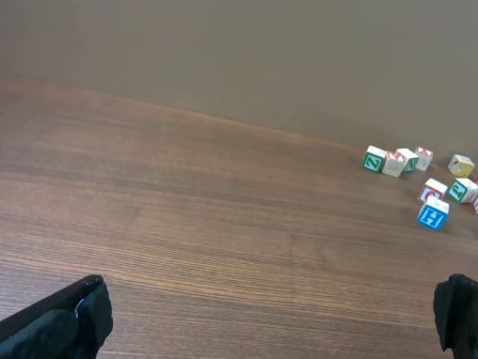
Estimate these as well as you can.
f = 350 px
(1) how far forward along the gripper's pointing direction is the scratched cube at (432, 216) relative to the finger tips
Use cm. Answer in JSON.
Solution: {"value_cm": 31.7}
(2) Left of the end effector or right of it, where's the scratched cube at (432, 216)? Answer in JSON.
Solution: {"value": "right"}
